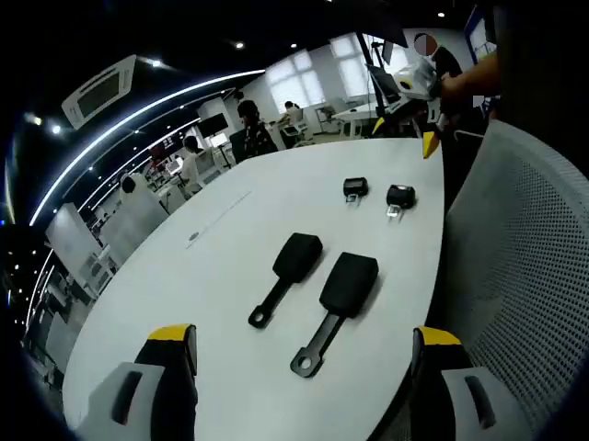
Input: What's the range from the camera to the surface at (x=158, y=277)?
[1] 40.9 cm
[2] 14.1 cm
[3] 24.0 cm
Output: [1]
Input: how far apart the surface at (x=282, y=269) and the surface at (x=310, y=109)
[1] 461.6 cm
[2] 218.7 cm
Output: [1]
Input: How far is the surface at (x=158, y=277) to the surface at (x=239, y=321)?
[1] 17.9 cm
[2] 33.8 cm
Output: [2]
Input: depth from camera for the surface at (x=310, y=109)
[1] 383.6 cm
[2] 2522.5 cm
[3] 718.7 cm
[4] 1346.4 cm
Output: [1]
